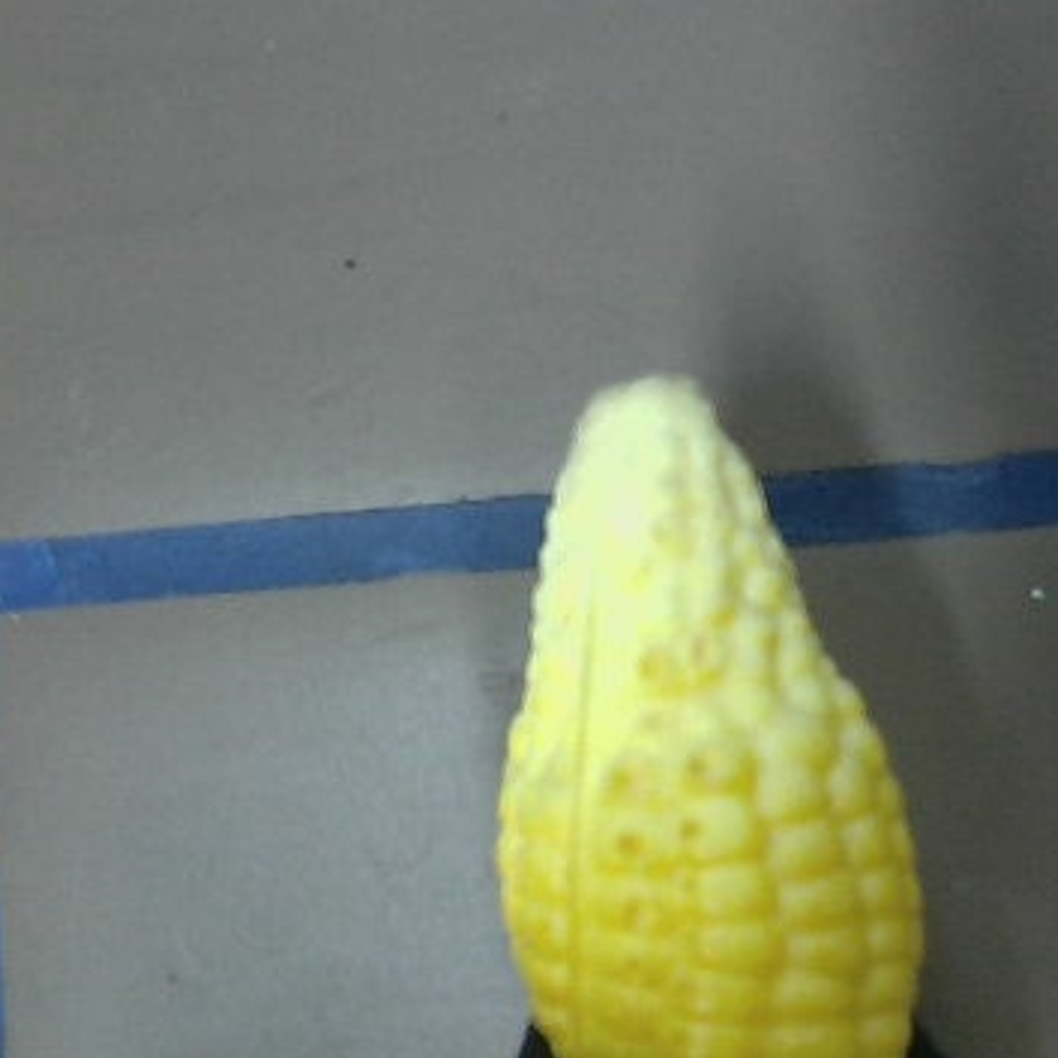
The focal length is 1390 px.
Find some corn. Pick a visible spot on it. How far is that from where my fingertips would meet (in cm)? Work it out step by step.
Where the fingertips would meet: pixel (706, 1021), depth ≈ 16.0 cm
Corn: pixel (714, 909), depth ≈ 12.6 cm
Forward = object depth - fingertip depth = 12.6 - 16.0 = -3.4 cm
Right of the fingertips ≈ -0.2 cm
Down from the fingertips ≈ -2.3 cm
Straight-line distance = √(forward² + right² + down²) = √((-3.4)² + (-0.2)² + (-2.3)²) = 4.1 cm
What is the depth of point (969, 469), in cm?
19.6
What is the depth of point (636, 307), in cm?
20.3
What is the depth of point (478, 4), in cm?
20.8
